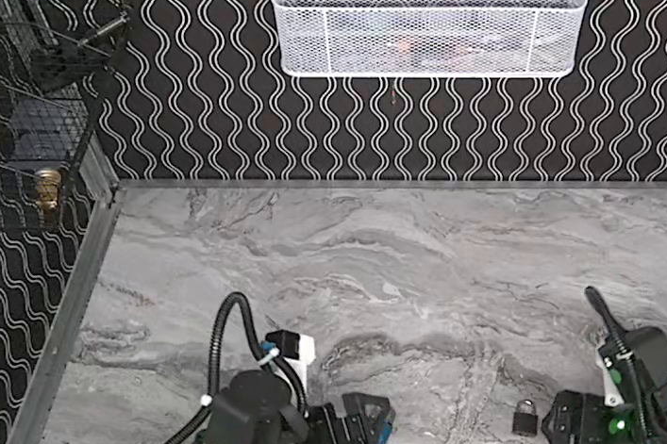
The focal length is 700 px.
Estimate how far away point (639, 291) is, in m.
1.091
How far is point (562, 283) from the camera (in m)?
1.096
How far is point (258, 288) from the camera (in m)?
1.081
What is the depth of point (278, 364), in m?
0.698
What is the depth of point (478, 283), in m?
1.093
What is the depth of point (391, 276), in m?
1.098
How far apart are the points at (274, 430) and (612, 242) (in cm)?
71.0
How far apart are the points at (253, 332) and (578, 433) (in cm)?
35.5
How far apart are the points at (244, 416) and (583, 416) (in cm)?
36.1
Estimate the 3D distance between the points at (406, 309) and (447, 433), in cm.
20.8
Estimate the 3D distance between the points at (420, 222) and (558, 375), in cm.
34.2
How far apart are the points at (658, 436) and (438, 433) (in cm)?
36.4
